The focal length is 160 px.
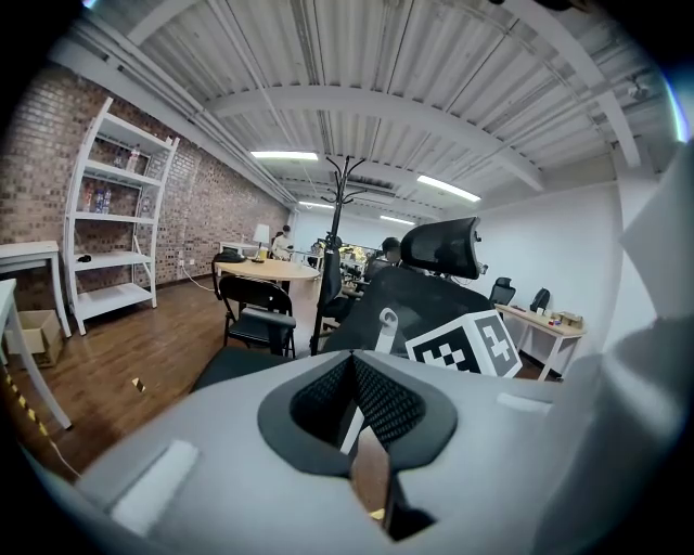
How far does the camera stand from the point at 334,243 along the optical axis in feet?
3.967

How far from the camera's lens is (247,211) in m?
3.535

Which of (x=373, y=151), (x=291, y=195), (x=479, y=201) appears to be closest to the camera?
(x=373, y=151)

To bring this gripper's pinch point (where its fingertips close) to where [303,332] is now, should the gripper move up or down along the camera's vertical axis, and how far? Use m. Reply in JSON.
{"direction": "down", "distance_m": 0.649}

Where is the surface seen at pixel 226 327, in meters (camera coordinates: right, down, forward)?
(-0.790, 0.352, 0.897)

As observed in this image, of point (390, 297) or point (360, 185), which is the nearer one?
point (390, 297)

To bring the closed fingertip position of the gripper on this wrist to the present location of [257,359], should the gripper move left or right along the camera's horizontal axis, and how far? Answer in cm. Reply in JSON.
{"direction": "left", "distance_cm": 39.2}

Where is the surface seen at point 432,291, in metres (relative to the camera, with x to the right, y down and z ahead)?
(0.235, 0.047, 0.421)

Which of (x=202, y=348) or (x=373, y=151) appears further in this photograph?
(x=373, y=151)

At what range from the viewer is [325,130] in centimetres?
223.7

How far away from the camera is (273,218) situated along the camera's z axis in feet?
15.858

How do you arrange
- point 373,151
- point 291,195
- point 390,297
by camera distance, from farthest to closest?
point 291,195
point 373,151
point 390,297

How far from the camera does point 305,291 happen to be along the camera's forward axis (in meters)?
3.504

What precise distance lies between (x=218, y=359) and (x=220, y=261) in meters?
0.958

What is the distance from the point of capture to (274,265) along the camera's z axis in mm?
1555

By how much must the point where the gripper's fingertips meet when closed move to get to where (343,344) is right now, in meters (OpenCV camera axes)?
(-0.023, 0.216, 0.487)

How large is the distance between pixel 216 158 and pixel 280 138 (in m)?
1.264

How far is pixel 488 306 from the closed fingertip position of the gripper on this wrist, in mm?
292

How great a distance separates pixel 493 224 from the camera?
277.1 cm

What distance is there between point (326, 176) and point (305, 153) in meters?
1.938

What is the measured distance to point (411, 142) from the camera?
2.155 meters

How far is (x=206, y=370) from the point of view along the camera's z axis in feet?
1.495

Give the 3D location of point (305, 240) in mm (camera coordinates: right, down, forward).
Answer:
(-1330, -1082, 5026)

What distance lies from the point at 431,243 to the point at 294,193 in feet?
18.001

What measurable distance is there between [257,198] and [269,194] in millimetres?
516

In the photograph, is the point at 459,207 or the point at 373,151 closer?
the point at 373,151

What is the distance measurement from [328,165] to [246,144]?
1.851 metres
